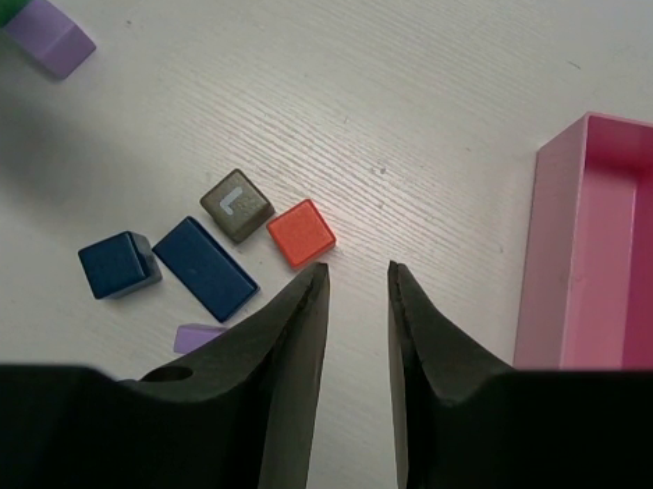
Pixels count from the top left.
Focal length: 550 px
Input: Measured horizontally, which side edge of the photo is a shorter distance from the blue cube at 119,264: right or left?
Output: left
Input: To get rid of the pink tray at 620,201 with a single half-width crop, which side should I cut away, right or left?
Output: right
